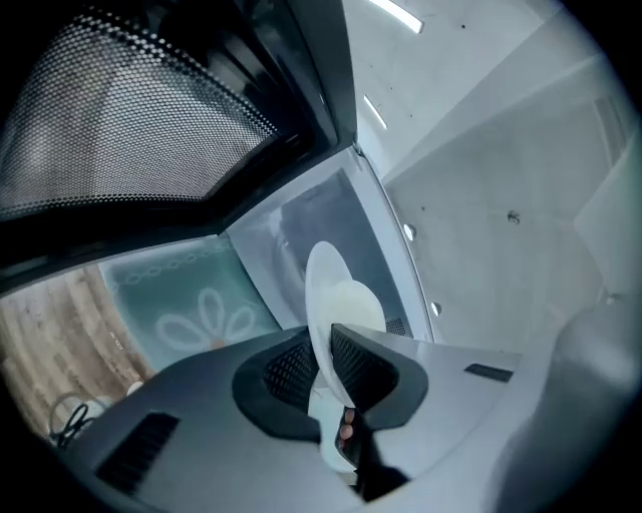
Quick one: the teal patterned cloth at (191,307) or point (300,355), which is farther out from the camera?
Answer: The teal patterned cloth at (191,307) is further.
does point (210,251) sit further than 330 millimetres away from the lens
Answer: no
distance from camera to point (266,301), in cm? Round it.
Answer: Looks like 26 centimetres.
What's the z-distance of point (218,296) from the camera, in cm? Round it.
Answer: I'd estimate 19 centimetres.
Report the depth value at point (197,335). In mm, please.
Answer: It's roughly 137 millimetres from the lens.
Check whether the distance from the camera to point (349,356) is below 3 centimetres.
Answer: no
